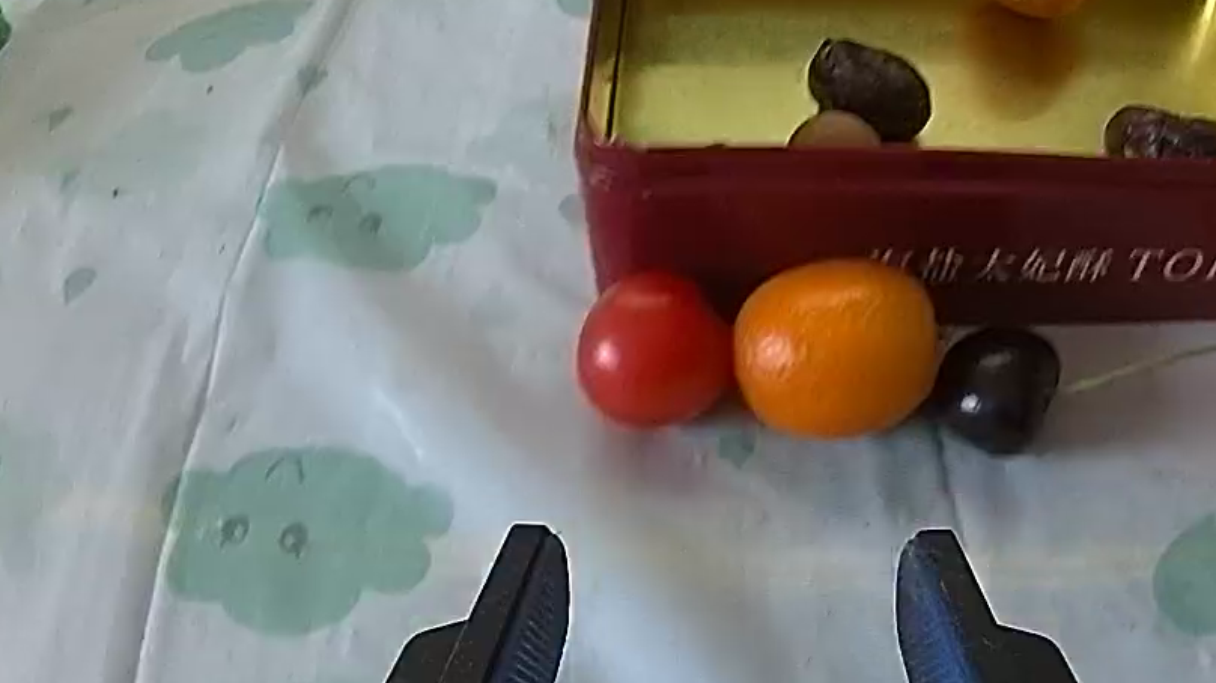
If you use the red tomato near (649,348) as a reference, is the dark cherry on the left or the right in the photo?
right

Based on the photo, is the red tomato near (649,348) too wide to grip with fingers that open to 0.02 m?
yes

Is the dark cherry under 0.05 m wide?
yes

